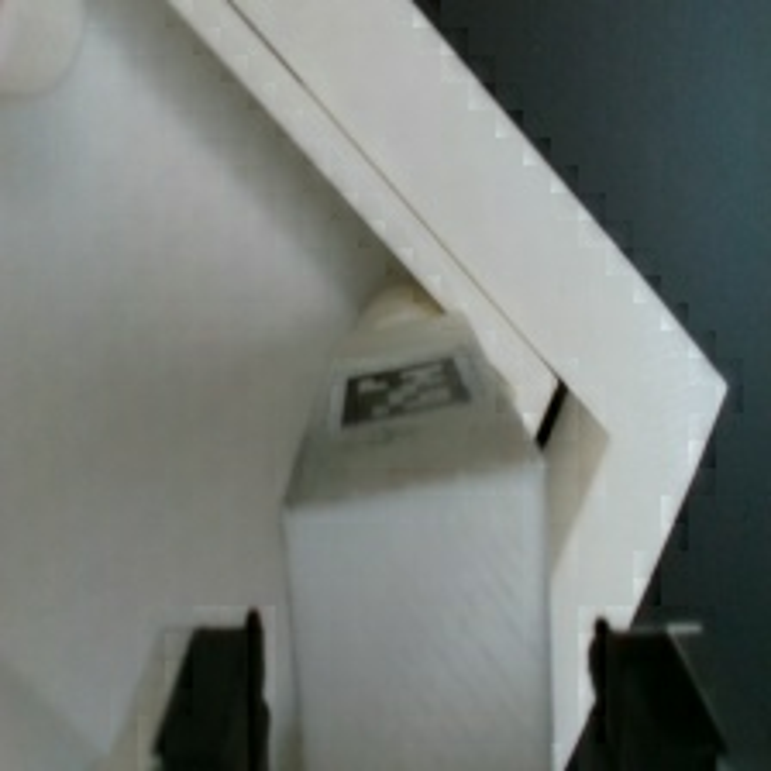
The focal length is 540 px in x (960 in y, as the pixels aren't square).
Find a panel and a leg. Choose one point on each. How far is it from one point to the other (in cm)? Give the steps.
Panel: pixel (173, 345), depth ≈ 15.0 cm
Leg: pixel (414, 518), depth ≈ 6.5 cm
Gap across the image ≈ 6.4 cm
Depth gap = 15.0 − 6.5 = 8.5 cm
Straight-line distance = √(gap across the image² + depth gap²) = √(6.4² + 8.5²) = 10.6 cm
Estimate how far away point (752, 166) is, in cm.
14.6
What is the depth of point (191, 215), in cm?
14.5
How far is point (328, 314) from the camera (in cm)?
14.8
